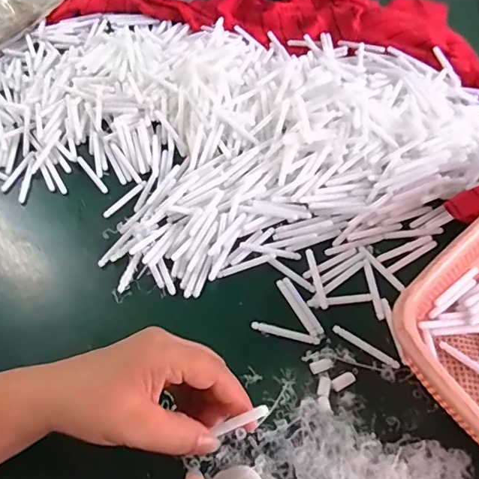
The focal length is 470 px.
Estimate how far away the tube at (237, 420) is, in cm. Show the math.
Edges: (212, 434), (269, 410)
Physical size ≈ 4.0 cm
Apparent size = sqrt((269 - 212)^2 + (434 - 410)^2) = 62 px
Depth = focal length * physical size / apparent size = 470 * 4.0 / 62 = 30.3 cm
